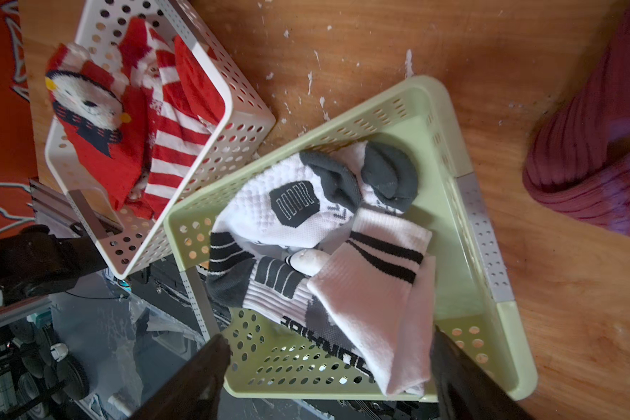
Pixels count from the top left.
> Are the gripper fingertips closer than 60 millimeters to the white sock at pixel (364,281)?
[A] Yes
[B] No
[B] No
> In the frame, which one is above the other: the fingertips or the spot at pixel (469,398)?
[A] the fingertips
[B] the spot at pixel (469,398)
[A] the fingertips
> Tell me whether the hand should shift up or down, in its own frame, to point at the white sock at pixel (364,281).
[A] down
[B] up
[A] down
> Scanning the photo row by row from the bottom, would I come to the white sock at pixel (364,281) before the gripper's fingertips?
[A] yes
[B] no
[B] no
